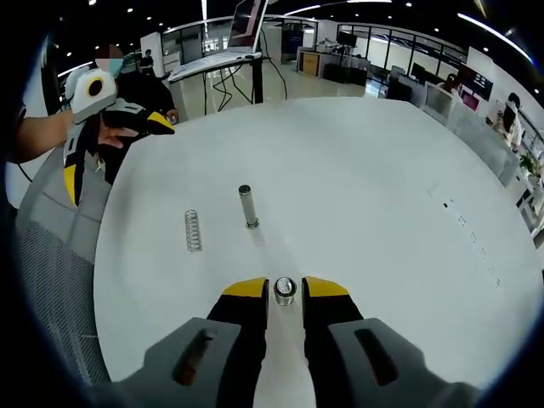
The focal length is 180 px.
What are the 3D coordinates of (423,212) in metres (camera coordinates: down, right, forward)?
(0.019, 0.223, 0.212)

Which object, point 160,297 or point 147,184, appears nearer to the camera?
point 160,297

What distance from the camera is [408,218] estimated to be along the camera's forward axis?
8.19 inches

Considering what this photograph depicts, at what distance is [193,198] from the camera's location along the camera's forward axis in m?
0.234

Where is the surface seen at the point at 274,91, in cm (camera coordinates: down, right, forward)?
(-187.7, -8.9, 268.4)

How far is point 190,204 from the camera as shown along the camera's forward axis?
0.226 m

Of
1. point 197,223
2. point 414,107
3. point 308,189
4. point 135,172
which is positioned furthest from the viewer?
point 414,107

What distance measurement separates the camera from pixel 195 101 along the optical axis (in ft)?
8.065

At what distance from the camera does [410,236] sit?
0.617 feet

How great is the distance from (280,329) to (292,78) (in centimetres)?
461.1

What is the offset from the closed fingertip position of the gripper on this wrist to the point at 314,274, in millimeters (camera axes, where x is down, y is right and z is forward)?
(12, 32, 41)

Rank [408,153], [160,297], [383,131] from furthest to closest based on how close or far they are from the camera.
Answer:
[383,131], [408,153], [160,297]

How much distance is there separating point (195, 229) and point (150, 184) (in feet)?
0.496

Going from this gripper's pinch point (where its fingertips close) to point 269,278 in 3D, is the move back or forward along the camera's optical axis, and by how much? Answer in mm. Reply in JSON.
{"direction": "forward", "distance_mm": 40}

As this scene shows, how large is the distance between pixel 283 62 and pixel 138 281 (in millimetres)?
5747

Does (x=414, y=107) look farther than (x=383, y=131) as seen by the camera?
Yes

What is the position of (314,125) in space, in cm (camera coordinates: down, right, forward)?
(-16.9, 8.0, 37.4)

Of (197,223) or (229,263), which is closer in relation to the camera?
(229,263)

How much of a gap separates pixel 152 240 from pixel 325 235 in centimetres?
21.7

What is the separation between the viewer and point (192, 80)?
3.125 meters

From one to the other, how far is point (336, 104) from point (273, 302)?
21.34 inches

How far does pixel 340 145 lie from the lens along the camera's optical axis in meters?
0.319

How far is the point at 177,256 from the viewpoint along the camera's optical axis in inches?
6.93

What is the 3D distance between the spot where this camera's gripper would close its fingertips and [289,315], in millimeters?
46

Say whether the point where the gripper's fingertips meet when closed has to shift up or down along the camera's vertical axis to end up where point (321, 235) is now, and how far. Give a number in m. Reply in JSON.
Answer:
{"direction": "up", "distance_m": 0.023}

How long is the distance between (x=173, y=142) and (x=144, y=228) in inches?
9.07

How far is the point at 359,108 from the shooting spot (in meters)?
0.479
